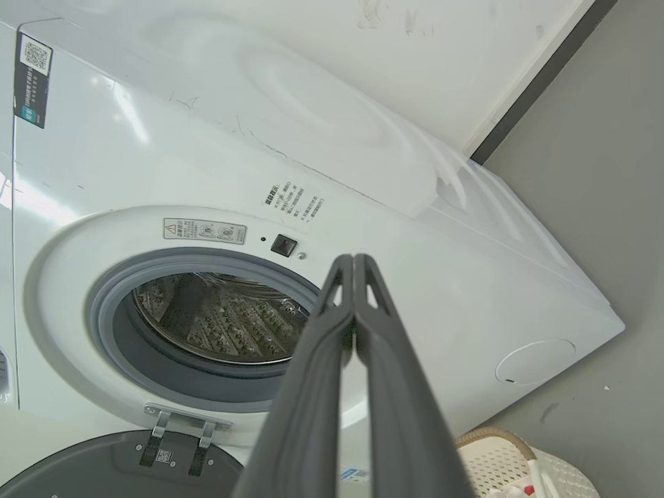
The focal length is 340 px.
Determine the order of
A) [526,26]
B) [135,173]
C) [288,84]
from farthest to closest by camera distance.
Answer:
[526,26]
[288,84]
[135,173]

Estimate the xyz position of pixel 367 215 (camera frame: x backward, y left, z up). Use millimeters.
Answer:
(-320, -33, 32)

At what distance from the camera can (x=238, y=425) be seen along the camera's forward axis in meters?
0.60

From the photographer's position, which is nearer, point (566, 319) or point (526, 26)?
point (566, 319)

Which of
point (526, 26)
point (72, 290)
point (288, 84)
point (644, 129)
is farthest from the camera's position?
point (526, 26)

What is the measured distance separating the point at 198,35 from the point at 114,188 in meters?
0.24

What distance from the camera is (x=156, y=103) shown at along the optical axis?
0.26 meters

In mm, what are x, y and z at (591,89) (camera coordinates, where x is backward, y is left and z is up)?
(-665, -539, 333)

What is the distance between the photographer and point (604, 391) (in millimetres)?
448

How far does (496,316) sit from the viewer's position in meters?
0.41

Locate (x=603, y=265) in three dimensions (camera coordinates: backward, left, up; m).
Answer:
(-0.519, -0.436, -0.027)

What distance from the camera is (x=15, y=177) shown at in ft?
0.99

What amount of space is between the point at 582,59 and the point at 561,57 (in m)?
0.04

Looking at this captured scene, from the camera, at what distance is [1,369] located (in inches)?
19.30

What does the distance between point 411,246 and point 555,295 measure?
0.20 meters

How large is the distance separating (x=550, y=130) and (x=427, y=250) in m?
0.61

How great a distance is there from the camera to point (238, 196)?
30.7cm

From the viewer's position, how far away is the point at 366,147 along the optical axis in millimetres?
430

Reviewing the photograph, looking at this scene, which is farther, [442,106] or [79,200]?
[442,106]

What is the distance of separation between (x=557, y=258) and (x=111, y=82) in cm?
59.3

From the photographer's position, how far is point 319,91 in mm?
532

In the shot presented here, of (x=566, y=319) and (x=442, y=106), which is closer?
(x=566, y=319)

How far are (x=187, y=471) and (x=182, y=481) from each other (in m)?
0.01
